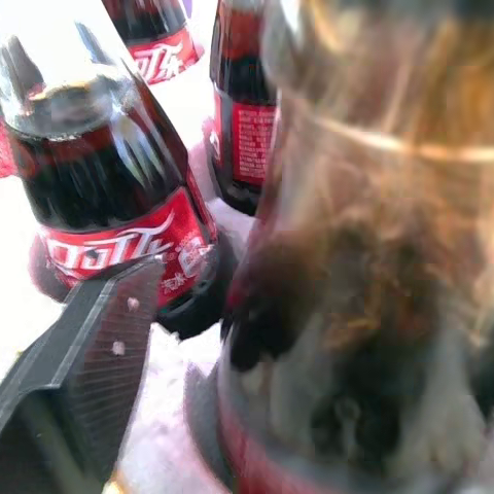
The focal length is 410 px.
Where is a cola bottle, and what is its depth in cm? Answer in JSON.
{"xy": [101, 154], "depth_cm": 11.2}
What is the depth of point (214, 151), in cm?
17.5
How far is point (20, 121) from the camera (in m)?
0.11
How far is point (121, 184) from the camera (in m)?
0.12
